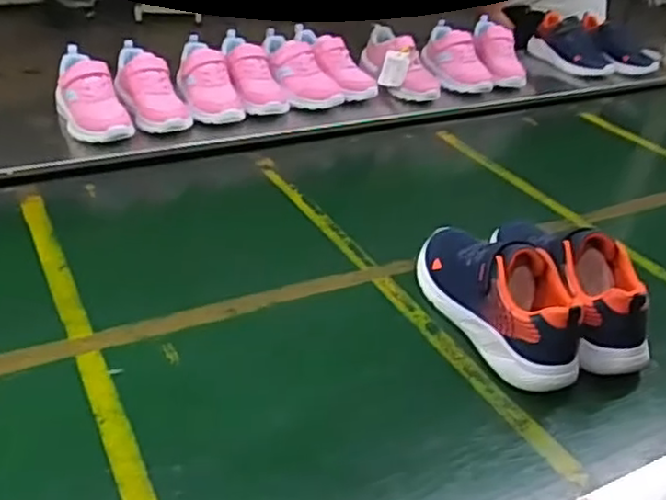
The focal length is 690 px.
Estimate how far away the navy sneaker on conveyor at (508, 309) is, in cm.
78.9
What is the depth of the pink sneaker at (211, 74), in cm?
118.4
